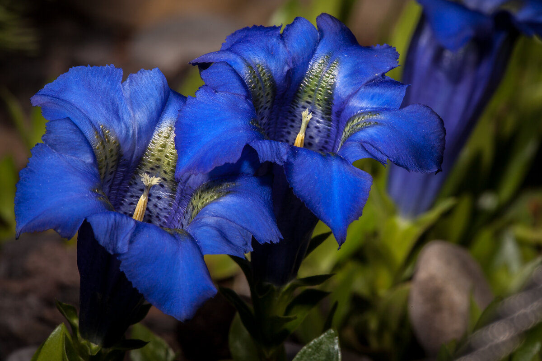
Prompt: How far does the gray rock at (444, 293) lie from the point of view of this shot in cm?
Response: 24.4 cm.

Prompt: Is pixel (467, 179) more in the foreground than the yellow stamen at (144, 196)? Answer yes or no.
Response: No.

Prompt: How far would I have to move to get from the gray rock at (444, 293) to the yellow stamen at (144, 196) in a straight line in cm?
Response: 11.8 cm.

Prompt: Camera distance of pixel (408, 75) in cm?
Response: 25.5 cm.

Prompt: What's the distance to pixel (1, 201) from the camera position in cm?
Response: 29.2 cm.

